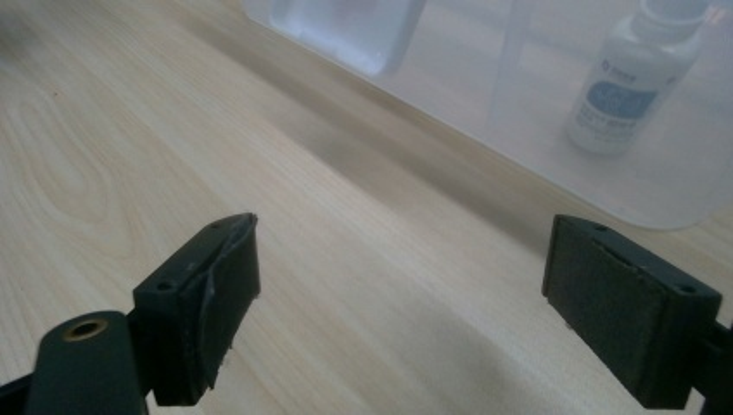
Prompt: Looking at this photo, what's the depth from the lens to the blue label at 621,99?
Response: About 147 mm.

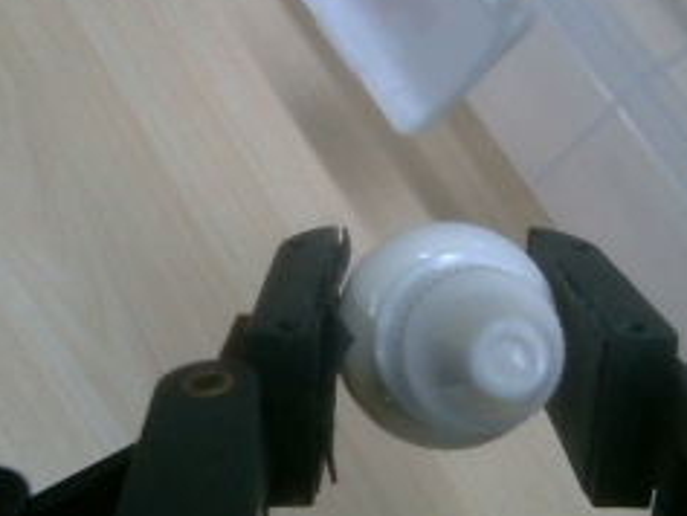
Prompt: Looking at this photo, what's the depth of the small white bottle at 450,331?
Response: About 71 mm.

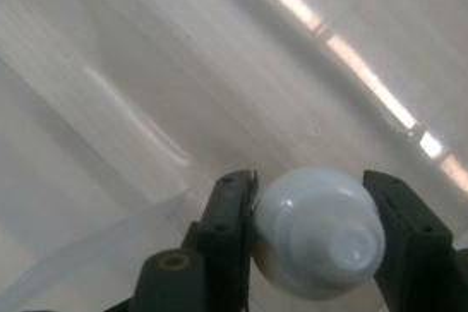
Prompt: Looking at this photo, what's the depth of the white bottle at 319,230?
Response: About 71 mm.

